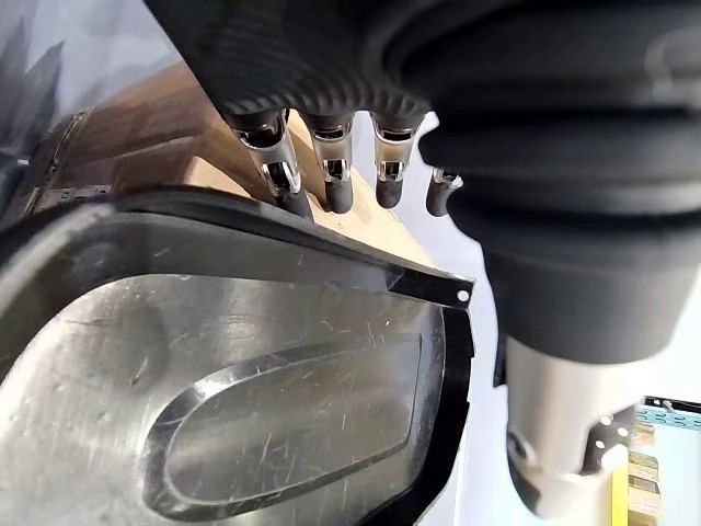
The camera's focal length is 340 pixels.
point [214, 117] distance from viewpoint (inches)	5
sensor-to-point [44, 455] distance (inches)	4
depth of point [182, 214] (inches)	4
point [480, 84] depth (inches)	2
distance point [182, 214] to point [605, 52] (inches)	4
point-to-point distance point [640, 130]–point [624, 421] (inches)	2
